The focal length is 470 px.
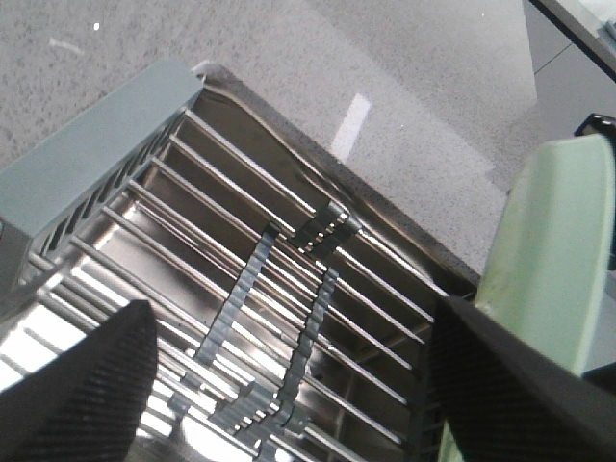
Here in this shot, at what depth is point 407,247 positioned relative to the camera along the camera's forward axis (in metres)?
0.47

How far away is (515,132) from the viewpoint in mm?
756

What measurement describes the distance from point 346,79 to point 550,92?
6.414ft

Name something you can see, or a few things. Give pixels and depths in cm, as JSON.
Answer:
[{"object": "drying rack", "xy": [290, 232], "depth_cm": 44.1}]

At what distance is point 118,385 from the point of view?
0.09 meters

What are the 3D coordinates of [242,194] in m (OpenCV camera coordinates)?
(-0.049, -0.016, 0.424)

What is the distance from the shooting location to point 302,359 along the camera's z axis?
387 mm

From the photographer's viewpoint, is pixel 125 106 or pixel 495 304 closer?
pixel 495 304

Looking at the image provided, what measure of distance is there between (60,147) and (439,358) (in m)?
0.25

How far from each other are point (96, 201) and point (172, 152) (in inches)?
4.14

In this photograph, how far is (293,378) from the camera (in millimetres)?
370

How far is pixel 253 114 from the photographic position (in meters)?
0.43

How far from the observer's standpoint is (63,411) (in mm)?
70

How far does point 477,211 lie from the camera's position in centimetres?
53.8

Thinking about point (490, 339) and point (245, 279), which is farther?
point (245, 279)

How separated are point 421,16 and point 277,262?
1.902 feet

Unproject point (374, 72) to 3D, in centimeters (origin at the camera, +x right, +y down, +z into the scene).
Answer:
(9.6, -17.4, 59.0)

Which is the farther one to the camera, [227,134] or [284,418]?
[227,134]
